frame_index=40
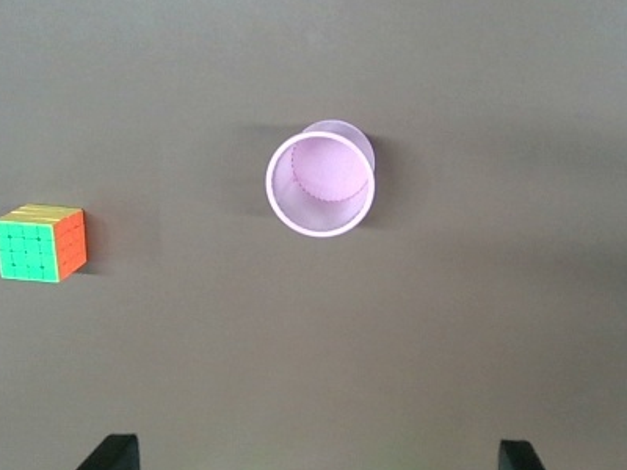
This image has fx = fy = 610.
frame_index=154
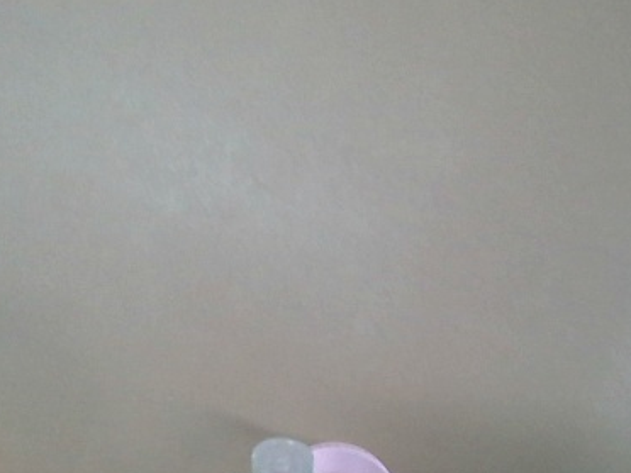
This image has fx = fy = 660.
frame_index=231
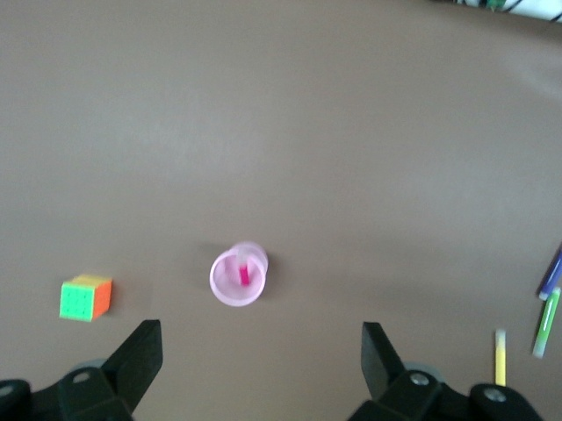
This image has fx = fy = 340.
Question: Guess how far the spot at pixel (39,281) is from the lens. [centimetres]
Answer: approx. 66.4 cm

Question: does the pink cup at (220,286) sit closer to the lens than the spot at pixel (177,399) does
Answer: yes

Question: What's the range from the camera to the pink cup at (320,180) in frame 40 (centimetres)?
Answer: approx. 59.6 cm

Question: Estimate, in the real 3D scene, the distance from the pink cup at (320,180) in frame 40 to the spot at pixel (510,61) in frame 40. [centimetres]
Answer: approx. 20.8 cm

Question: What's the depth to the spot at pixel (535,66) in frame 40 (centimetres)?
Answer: approx. 54.4 cm

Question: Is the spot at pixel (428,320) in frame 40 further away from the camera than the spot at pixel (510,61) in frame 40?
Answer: yes

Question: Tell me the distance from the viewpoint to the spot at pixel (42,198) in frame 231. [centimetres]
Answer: approx. 65.1 cm

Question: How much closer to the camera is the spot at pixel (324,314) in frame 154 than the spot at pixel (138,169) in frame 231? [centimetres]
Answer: 22.2 cm

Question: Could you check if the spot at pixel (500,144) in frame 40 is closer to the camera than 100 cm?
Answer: yes

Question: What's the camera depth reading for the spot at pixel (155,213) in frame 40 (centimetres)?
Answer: approx. 63.7 cm

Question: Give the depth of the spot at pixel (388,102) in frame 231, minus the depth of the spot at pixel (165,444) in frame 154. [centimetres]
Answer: 19.6 cm

